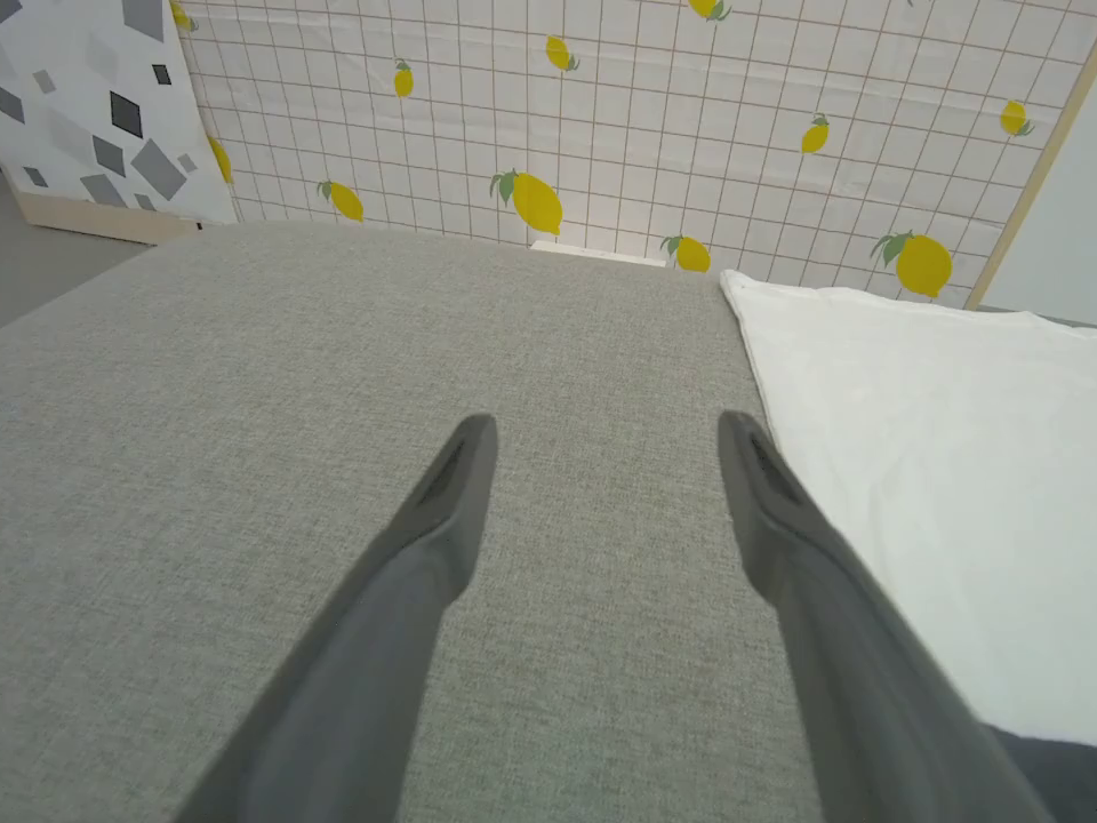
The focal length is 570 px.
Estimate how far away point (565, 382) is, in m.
0.263
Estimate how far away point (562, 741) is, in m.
0.147
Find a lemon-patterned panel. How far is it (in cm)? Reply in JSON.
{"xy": [656, 116], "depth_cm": 75.0}
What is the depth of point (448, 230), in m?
0.913
